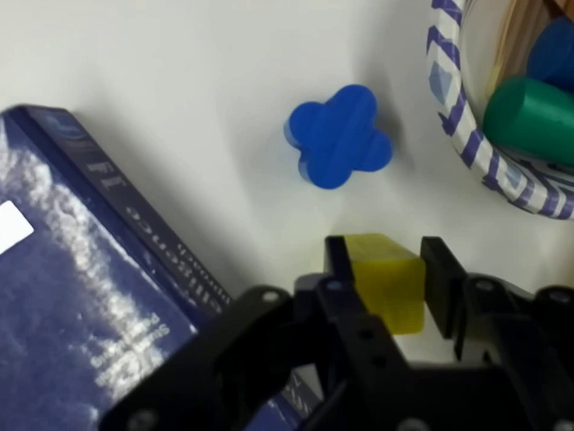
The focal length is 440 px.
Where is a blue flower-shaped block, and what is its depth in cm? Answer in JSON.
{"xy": [339, 137], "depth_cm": 17.9}
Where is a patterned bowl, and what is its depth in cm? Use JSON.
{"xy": [472, 146], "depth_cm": 18.7}
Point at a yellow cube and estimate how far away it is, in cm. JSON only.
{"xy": [389, 293], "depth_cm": 16.2}
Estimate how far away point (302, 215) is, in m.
0.22
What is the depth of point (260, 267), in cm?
22.5
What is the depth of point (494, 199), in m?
0.23
